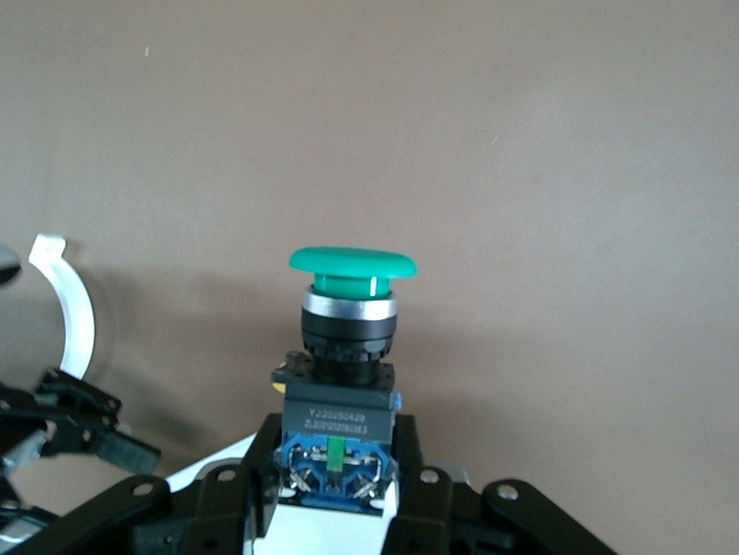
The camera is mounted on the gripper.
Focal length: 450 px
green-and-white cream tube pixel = No green-and-white cream tube visible
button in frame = Yes
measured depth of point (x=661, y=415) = 12.2in
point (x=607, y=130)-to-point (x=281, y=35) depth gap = 2.3in
